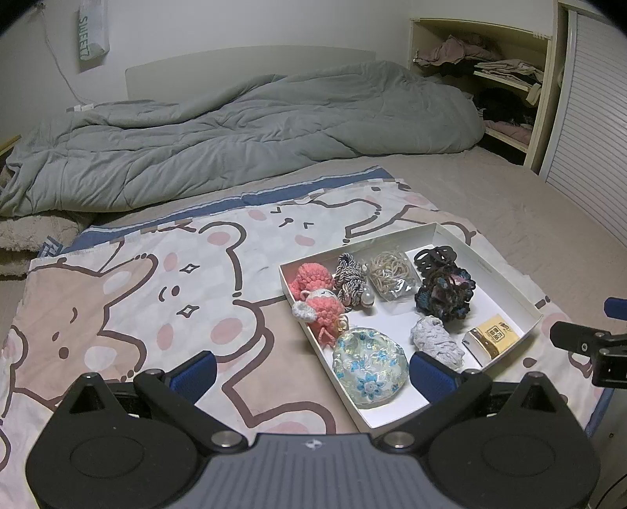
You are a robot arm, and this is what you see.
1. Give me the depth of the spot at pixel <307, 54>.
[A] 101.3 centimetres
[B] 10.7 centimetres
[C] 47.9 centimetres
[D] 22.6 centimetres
[A]
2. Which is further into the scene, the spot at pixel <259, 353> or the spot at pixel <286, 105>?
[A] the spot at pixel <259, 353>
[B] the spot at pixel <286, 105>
[B]
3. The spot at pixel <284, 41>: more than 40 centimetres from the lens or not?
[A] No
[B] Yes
[B]
